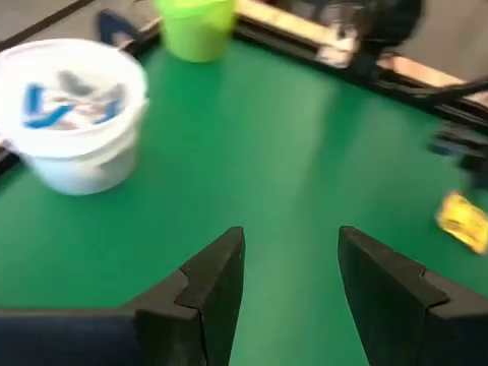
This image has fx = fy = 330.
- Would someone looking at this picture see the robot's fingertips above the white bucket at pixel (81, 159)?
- no
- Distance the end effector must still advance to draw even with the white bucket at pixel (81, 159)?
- 20.9 centimeters
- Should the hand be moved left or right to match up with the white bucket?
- left
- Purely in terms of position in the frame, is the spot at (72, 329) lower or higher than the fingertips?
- lower
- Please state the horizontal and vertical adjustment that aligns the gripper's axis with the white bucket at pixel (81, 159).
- 18.9 centimeters left / 2.9 centimeters down
